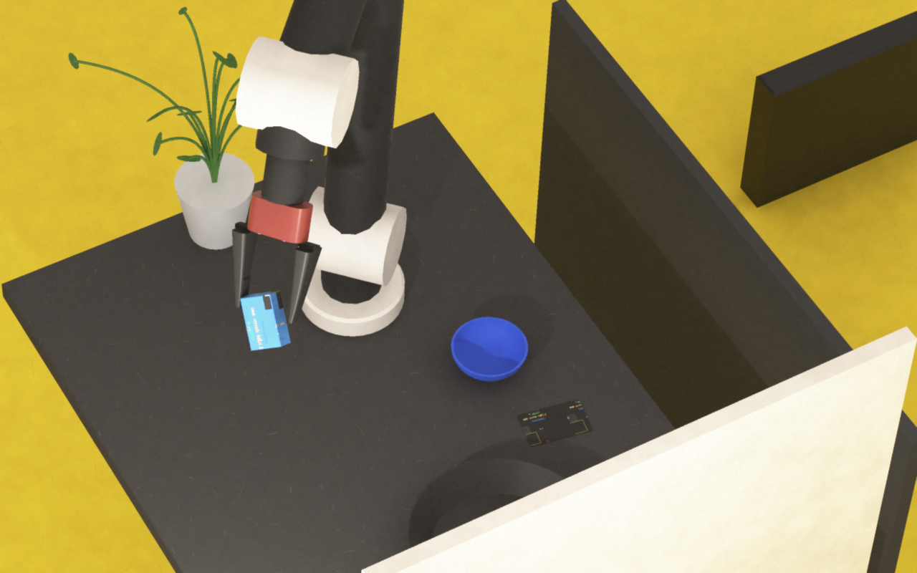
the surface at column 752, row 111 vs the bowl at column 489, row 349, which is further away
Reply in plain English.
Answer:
I'd go with the surface at column 752, row 111.
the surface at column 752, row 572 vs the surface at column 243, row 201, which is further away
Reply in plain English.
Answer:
I'd go with the surface at column 243, row 201.
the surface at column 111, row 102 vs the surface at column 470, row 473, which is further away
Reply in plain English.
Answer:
I'd go with the surface at column 111, row 102.
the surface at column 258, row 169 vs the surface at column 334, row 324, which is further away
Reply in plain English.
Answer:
I'd go with the surface at column 258, row 169.
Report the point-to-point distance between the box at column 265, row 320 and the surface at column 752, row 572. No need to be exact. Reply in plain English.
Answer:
It comes to 0.6 meters.
